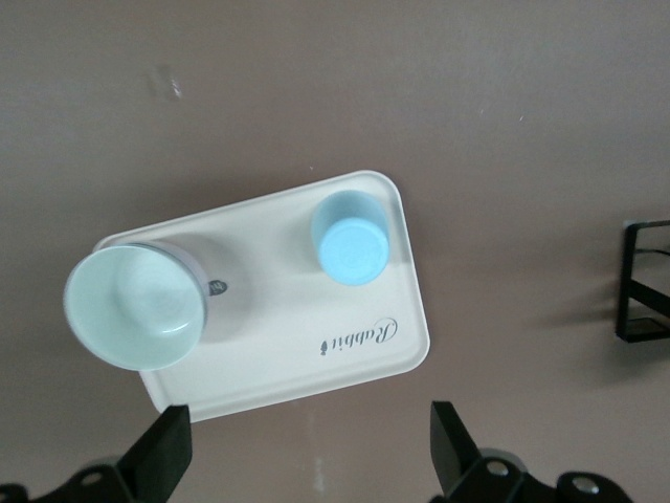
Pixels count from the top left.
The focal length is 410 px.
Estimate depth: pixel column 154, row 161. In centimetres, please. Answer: The z-distance from the camera to pixel column 154, row 161 is 37.5 centimeters.
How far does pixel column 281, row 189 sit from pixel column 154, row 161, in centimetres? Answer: Between pixel column 154, row 161 and pixel column 281, row 189, the distance is 11.9 centimeters.
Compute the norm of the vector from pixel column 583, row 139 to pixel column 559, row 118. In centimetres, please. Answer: Pixel column 583, row 139 and pixel column 559, row 118 are 3.2 centimeters apart.
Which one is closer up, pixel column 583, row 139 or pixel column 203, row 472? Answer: From the camera's viewpoint, the closer of pixel column 583, row 139 and pixel column 203, row 472 is pixel column 583, row 139.
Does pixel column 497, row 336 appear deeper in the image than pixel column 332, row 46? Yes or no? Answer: Yes.
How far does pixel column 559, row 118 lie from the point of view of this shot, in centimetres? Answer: The image puts pixel column 559, row 118 at a depth of 37.4 centimeters.
